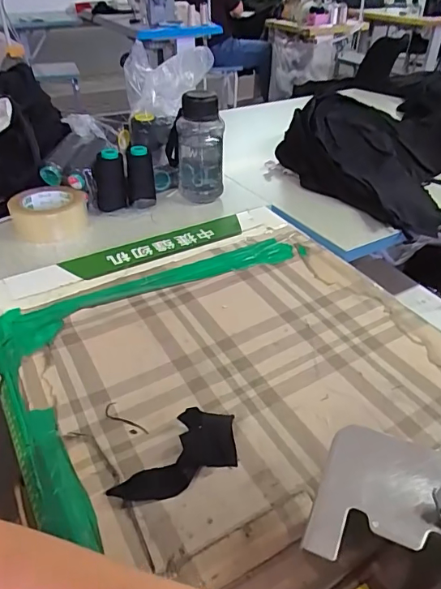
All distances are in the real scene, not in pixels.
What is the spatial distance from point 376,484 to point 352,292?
0.374 meters

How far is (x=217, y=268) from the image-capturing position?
2.337ft

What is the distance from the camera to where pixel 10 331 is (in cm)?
58.6

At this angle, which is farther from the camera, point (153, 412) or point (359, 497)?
point (153, 412)

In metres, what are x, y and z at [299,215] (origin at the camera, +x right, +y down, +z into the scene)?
(0.162, -0.162, 0.949)

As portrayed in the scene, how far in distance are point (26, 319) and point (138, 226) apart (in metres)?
0.307

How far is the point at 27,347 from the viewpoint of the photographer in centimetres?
56.1

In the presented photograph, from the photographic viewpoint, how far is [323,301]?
2.135 feet

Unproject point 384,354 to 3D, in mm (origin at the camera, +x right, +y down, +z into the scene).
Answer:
(203, 74, 574)

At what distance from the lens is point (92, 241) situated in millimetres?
820

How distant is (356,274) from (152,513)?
451 mm

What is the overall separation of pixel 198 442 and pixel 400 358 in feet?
0.903

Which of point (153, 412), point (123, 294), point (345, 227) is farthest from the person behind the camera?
point (345, 227)

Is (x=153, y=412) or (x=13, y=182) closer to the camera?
(x=153, y=412)

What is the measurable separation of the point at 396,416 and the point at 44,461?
0.362 m

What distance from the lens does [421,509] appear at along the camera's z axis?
0.317 m

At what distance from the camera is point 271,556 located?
1.252 ft

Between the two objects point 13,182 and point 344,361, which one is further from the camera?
point 13,182

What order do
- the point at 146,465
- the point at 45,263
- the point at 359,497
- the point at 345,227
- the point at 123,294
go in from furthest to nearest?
the point at 345,227 → the point at 45,263 → the point at 123,294 → the point at 146,465 → the point at 359,497

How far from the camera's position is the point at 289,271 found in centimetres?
70.6

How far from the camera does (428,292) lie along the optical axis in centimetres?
120.4

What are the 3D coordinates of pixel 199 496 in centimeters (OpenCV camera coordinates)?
(-1.9, 18.2, 42.0)

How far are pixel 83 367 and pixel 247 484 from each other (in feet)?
0.777
